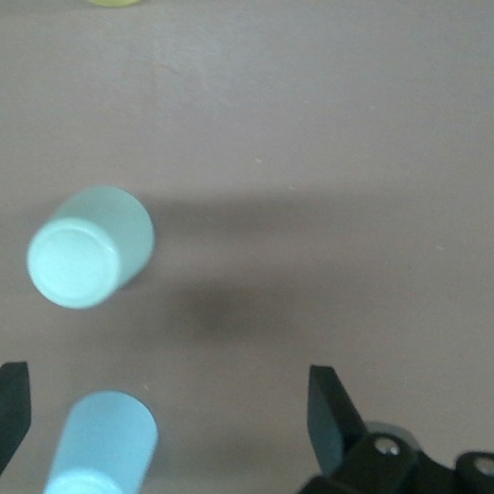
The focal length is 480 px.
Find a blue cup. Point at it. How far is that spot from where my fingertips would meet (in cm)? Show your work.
Where the fingertips would meet: at (174, 376), depth ≈ 16.4 cm
Blue cup: at (110, 434), depth ≈ 34.4 cm
Ahead = object depth − fingertip depth = 34.4 − 16.4 = 18.0 cm
Right of the fingertips ≈ -5.8 cm
Down from the fingertips ≈ 10.8 cm
Straight-line distance = √(ahead² + right² + down²) = √(18.0² + (-5.8)² + 10.8²) = 21.8 cm
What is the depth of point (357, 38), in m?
0.336
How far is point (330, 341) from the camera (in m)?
0.373
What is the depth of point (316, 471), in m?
0.392
